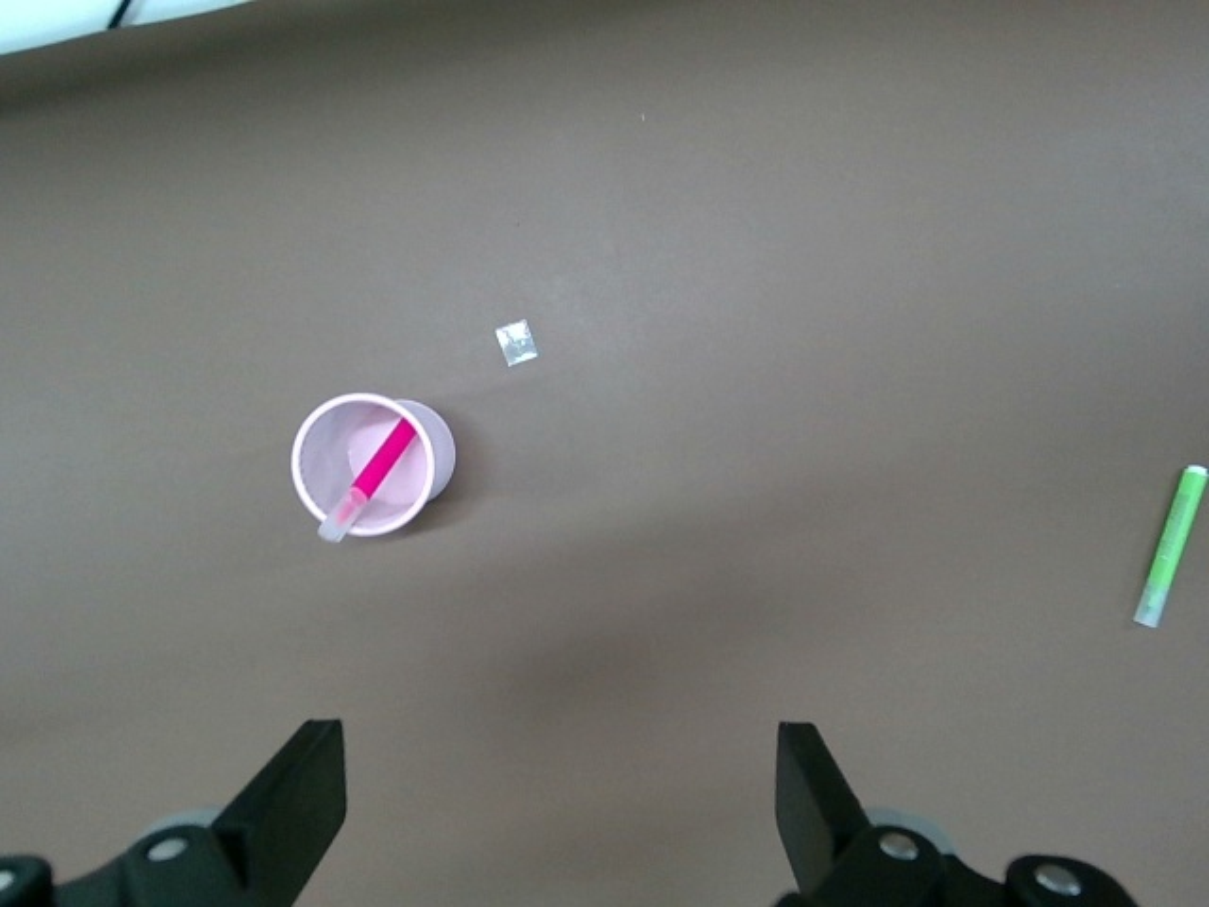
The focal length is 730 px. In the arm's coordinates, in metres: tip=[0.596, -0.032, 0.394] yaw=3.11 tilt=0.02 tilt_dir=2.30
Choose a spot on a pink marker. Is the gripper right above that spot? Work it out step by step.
Pink marker: pixel (346, 511)
Where the gripper would land: (590, 490)
Gap right in the picture: about -0.152 m
Gap up in the picture: about 0.003 m
Picture right, in the arm's axes = (cos(yaw), sin(yaw)) = (cos(3.11), sin(3.11)) = (-1.000, 0.032)
Picture up, in the arm's axes = (-sin(yaw), cos(yaw)) = (-0.032, -1.000)
Move = gap right * picture right + gap up * picture up = -0.152 * (-1.000, 0.032) + 0.003 * (-0.032, -1.000) = (0.152, -0.008) m
New position = tip + move = (0.596, -0.032) + (0.152, -0.008) = (0.748, -0.040) m
Length of the move = sqrt(0.152^2 + (-0.008)^2) = 0.152 m
Lined up (within 0.02 m)? 0.152 >= 0.02, so no
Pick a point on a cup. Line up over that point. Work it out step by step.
Cup: pixel (337, 439)
Where the gripper would land: (590, 490)
Gap right in the picture: about -0.179 m
Gap up in the picture: about 0.045 m
Picture right, in the arm's axes = (cos(yaw), sin(yaw)) = (cos(3.11), sin(3.11)) = (-1.000, 0.032)
Picture up, in the arm's axes = (-sin(yaw), cos(yaw)) = (-0.032, -1.000)
Move = gap right * picture right + gap up * picture up = -0.179 * (-1.000, 0.032) + 0.045 * (-0.032, -1.000) = (0.178, -0.051) m
New position = tip + move = (0.596, -0.032) + (0.178, -0.051) = (0.774, -0.083) m
Length of the move = sqrt(0.178^2 + (-0.051)^2) = 0.185 m
Lined up already (within 0.02 m)? 0.185 >= 0.02, so no
